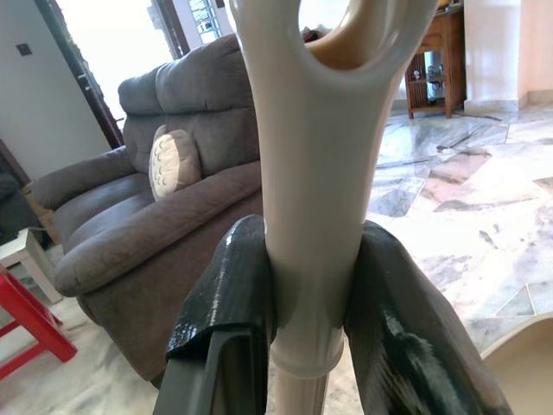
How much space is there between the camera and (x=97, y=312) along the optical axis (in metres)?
0.855

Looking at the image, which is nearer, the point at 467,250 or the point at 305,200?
the point at 305,200

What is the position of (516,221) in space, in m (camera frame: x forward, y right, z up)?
(1.269, 0.864, -0.053)

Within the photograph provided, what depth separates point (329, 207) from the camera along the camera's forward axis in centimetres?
6.5

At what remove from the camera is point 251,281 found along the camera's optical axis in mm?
68

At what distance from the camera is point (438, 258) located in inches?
47.88

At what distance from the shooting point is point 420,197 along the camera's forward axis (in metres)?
1.593

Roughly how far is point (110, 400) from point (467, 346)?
1.323 metres

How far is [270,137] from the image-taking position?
0.063 meters

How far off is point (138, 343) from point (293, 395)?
96.0 centimetres

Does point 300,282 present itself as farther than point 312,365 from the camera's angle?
No

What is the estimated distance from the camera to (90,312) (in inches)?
34.15

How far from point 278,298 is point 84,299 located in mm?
918

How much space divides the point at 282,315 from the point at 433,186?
5.658ft

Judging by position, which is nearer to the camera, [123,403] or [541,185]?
[123,403]

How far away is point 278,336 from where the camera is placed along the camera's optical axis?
90mm

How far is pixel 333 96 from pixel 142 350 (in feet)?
3.442

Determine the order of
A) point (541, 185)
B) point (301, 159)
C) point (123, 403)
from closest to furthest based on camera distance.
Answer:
point (301, 159) → point (123, 403) → point (541, 185)

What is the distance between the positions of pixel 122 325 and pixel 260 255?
95.1 cm

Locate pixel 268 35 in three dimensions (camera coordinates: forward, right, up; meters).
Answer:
(0.061, -0.002, 0.030)

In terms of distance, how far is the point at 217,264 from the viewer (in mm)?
79

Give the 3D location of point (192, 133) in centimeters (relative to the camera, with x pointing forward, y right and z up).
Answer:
(120.8, -29.7, 25.3)

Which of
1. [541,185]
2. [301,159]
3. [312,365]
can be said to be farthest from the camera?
[541,185]
